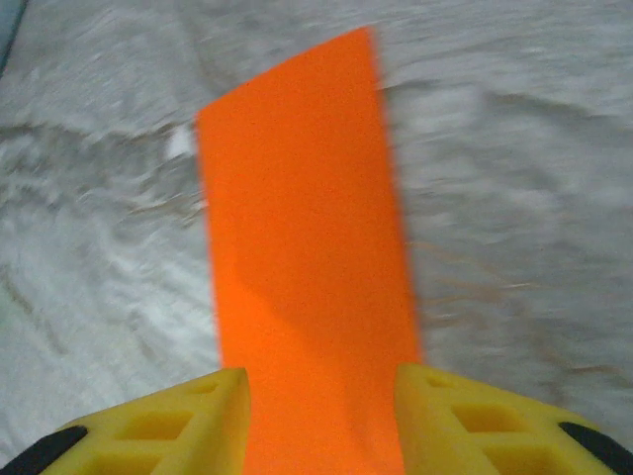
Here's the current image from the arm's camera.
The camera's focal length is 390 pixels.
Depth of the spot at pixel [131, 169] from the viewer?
22.1 centimeters
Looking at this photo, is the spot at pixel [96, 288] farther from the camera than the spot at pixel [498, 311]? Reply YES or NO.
YES
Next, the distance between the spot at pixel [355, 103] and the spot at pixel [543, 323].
10.0 centimeters
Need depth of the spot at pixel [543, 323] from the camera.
11.5 centimeters
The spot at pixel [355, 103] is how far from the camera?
15.0 centimeters
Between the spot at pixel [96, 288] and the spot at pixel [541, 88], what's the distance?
24.9 centimeters
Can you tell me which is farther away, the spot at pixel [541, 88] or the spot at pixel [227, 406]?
the spot at pixel [541, 88]
